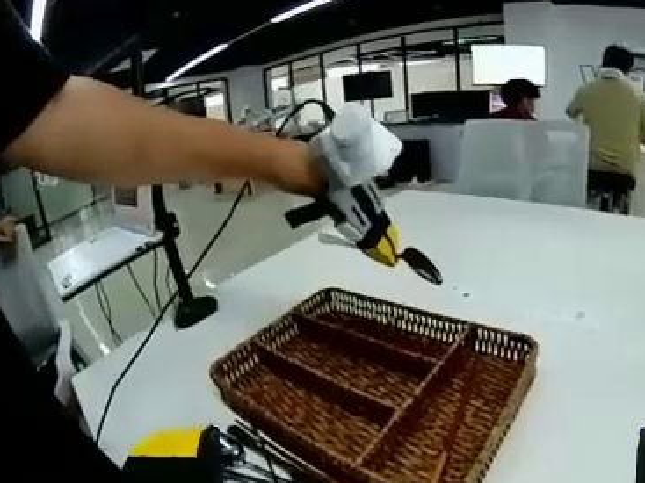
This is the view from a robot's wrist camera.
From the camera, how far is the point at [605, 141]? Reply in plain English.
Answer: The camera is separated from the point at [605, 141] by 174.2 cm.
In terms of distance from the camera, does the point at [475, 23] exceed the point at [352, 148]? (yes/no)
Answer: yes
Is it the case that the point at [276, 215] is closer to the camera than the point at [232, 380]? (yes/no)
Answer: no
